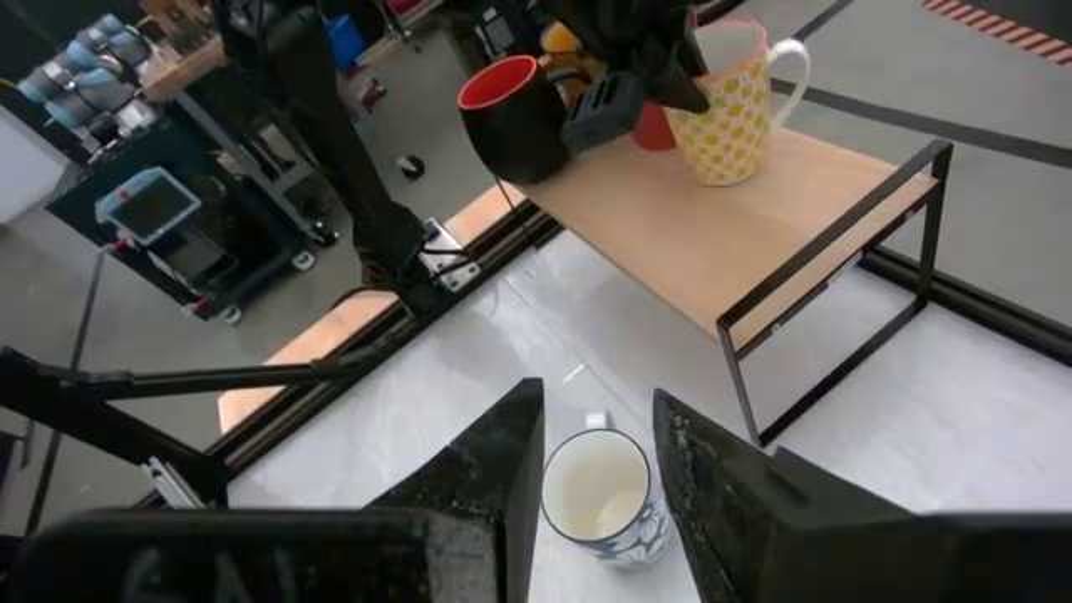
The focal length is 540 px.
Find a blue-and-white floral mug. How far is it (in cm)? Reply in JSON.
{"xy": [605, 501], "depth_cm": 38.3}
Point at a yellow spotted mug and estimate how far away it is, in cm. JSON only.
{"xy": [724, 136], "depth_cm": 42.6}
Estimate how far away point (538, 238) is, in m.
0.762
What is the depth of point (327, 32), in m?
0.483
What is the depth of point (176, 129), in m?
2.206
